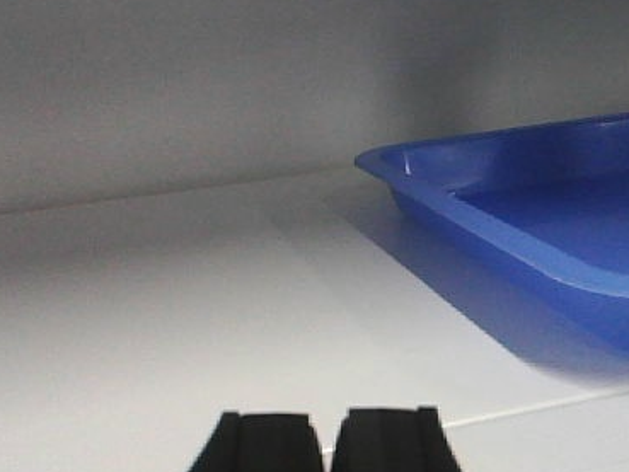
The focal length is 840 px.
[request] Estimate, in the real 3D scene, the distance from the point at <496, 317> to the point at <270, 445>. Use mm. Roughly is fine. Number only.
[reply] 207
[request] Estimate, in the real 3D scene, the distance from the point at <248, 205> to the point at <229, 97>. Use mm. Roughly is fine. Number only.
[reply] 95
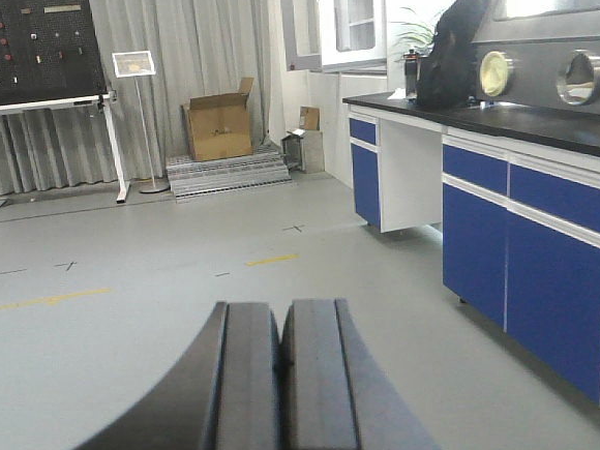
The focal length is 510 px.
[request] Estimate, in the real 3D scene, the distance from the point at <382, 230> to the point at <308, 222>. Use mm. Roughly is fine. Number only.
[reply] 622
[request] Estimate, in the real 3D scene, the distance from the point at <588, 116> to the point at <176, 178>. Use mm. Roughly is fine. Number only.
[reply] 3070
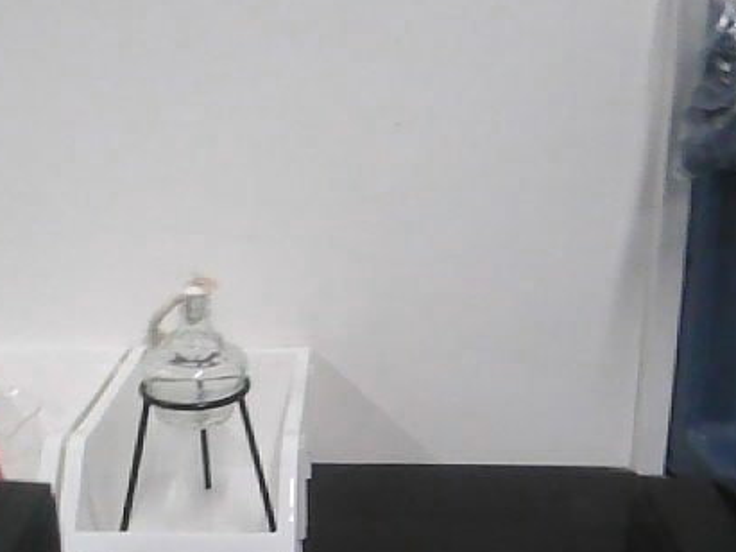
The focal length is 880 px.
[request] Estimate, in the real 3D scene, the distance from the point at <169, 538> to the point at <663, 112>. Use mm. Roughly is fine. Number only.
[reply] 490
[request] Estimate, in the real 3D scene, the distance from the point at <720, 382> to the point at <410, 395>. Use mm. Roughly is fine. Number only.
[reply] 257
